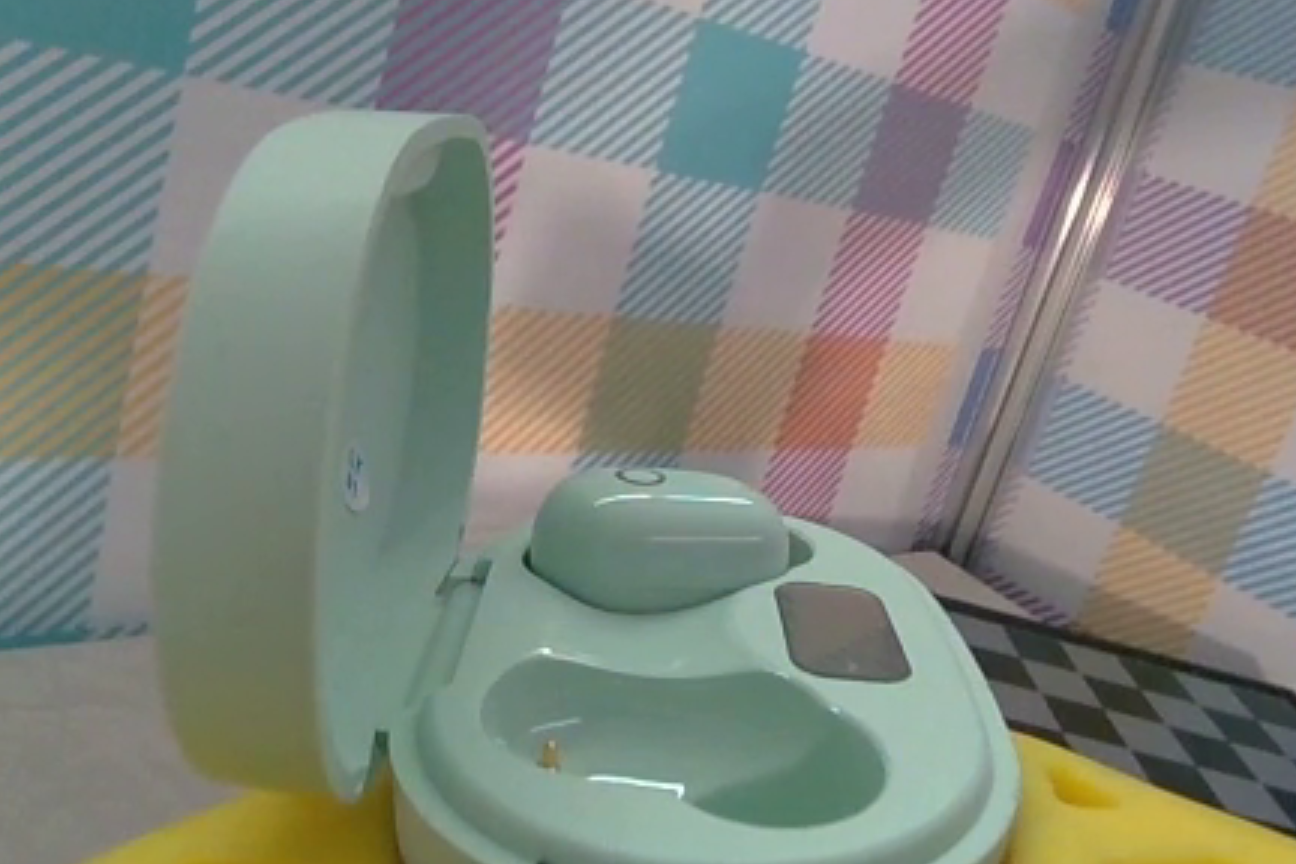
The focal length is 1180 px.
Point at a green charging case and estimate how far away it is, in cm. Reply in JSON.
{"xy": [712, 841], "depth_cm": 6.0}
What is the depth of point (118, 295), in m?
0.504
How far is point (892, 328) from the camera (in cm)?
87.4
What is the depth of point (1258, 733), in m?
0.709
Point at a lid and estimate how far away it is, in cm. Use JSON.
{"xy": [322, 451], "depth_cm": 5.4}
